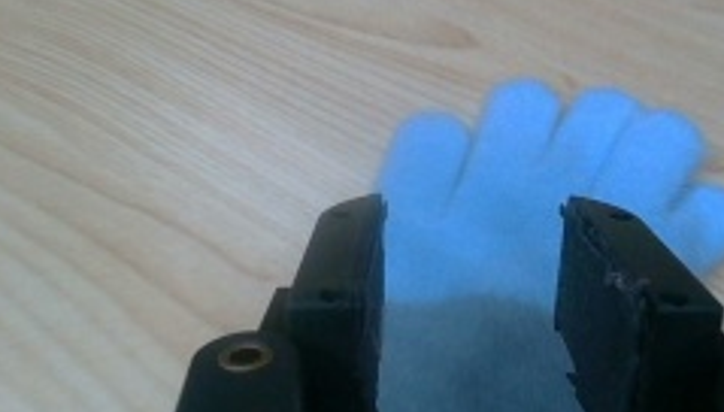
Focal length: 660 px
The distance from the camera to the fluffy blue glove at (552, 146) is 174 millimeters.
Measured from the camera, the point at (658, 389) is 70 millimeters away.
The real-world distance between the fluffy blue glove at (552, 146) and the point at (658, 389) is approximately 112 millimeters.
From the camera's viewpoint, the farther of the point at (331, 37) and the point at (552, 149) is the point at (331, 37).
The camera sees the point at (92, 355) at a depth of 161 millimeters.
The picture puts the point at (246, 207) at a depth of 178 millimeters.
